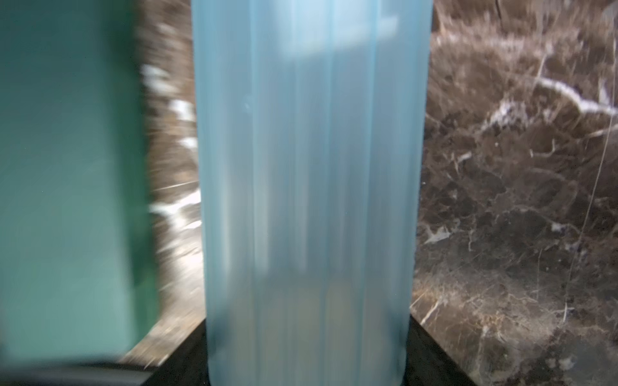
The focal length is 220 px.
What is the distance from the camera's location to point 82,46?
10.1cm

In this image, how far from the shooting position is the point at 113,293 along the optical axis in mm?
117

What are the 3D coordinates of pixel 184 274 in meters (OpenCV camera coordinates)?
(-0.080, 0.048, 0.144)

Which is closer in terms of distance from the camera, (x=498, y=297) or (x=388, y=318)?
(x=388, y=318)

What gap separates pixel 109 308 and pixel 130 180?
6.5 cm

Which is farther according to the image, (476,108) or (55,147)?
(476,108)

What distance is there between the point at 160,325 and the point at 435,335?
0.20 metres

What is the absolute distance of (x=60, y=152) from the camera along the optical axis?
4.11 inches

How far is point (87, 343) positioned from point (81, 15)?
0.15 meters

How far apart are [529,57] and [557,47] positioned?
2.1cm

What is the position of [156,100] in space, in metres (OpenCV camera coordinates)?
(-0.091, -0.055, 0.132)

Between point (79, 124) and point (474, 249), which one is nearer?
point (79, 124)

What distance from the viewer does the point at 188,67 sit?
5.17 inches

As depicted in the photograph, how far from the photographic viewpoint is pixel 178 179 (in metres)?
0.14

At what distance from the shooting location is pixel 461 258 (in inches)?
6.28

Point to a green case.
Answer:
(67,184)

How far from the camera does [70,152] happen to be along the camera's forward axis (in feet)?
0.35

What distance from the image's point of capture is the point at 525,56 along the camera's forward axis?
5.81 inches
